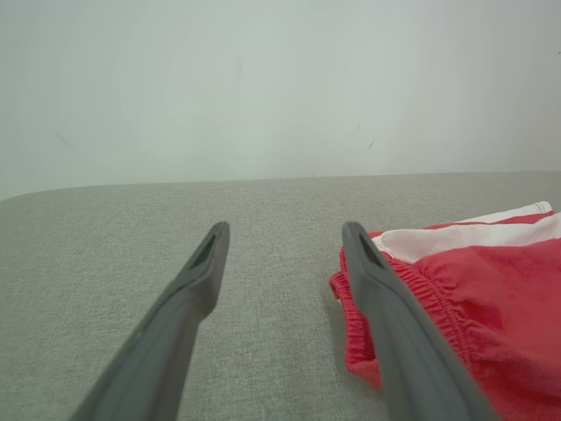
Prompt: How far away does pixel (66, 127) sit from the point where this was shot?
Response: approx. 46.8 centimetres

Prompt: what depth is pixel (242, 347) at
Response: approx. 17.3 centimetres

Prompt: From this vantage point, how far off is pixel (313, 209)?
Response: approx. 31.0 centimetres

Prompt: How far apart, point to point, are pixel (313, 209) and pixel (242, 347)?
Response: approx. 17.1 centimetres

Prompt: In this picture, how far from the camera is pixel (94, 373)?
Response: approx. 15.9 centimetres

